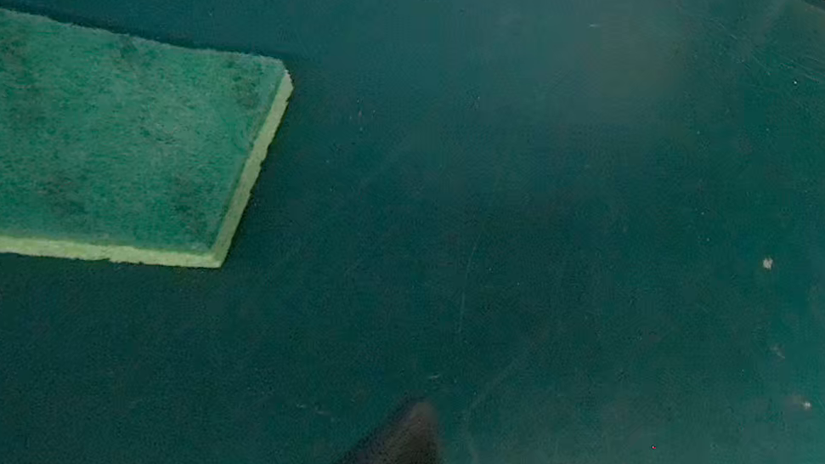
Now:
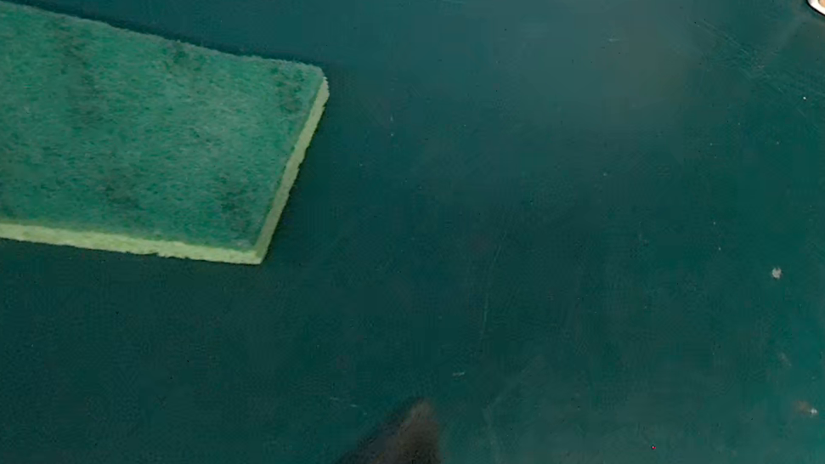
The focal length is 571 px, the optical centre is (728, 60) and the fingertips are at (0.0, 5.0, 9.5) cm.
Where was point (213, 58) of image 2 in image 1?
[165, 52]
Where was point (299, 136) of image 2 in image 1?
[259, 132]
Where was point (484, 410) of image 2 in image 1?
[462, 413]
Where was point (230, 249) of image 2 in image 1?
[185, 253]
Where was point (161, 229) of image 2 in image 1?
[109, 234]
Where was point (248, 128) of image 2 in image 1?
[203, 125]
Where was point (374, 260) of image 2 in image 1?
[341, 261]
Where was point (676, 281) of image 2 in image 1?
[663, 275]
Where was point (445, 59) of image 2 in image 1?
[416, 49]
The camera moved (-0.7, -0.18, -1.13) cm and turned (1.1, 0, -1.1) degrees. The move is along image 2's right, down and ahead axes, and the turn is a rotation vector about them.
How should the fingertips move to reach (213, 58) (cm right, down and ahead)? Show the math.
In image 1: (165, 52)
Lens distortion: small
With the camera's turn undone = (165, 52) rotated by (-1.1, 0, 1.1) degrees = (165, 52)
Parallax in x = 165 - 213 = -48 px
Pixels from centre = 165 - 728 = -563 px
Depth = (focal length * move right - pixels from centre * move ahead) / parallax = (571 * (-0.7) - (-563) * (-1.13)) / (-48) = (-399.7 - 636.19) / (-48) = -1035.89 / (-48) = 21.6 cm
Right of the camera = (x - centre x) * depth / focal length = (213 - 728) * 21.6 / 571 = -19.5 cm
Down from the camera = (y - centre y) * depth / focal length = (58 - 60) * 21.6 / 571 = -0.1 cm
From the fingertips = (right, down, depth) - fingertips = (-19.5, -0.1, 21.6) - (0.0, 5.0, 9.5) = (-19.5, -5.1, 12.1) cm
Between the fingers? no
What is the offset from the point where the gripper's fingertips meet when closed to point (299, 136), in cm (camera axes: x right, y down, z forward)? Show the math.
In image 1: (259, 132)
Lens distortion: small
With the camera's turn undone = (259, 132) rotated by (-1.1, 0, 1.1) degrees = (256, 134)
Parallax in x = 256 - 299 = -43 px
Pixels from centre = 256 - 728 = -472 px
Depth = (focal length * move right - pixels from centre * move ahead) / parallax = (571 * (-0.7) - (-472) * (-1.13)) / (-43) = (-399.7 - 533.36) / (-43) = -933.06 / (-43) = 21.7 cm
Right of the camera ~ -16.3 cm
Down from the camera ~ 2.6 cm
From the fingertips = (right, down, depth) - fingertips = (-16.3, 2.6, 21.7) - (0.0, 5.0, 9.5) = (-16.3, -2.4, 12.2) cm
Between the fingers? no
